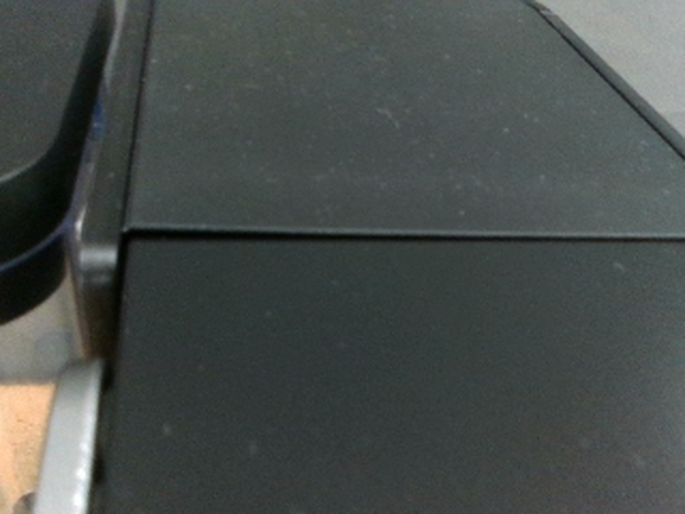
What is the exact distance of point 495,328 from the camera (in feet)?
0.30

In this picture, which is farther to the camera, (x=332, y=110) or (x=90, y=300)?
(x=332, y=110)

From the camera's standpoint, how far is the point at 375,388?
3.12 inches

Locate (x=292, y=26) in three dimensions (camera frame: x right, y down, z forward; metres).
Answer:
(-0.015, -0.055, 0.157)

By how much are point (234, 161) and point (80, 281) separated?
0.108ft

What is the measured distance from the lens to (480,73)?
0.506 feet

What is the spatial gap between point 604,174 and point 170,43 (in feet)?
0.30

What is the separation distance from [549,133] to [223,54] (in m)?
0.07

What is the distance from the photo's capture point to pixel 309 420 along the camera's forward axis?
0.07 meters

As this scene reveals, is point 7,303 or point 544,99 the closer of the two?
point 7,303

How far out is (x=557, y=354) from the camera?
8.8cm

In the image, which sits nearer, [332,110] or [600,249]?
[600,249]

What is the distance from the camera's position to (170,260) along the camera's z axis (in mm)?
90

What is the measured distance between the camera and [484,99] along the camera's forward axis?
144 millimetres

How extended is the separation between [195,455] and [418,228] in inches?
2.00

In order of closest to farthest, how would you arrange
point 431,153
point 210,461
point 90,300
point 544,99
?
1. point 210,461
2. point 90,300
3. point 431,153
4. point 544,99

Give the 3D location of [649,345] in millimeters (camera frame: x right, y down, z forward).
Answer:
(41, 12, 92)

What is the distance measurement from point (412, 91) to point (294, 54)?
2.8 cm

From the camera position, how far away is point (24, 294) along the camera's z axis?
108mm

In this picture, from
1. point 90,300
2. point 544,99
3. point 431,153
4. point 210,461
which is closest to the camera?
point 210,461

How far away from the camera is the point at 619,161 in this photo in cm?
13.2

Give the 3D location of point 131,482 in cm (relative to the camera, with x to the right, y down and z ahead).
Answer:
(-2.2, 2.3, 6.6)

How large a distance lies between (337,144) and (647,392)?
66 mm
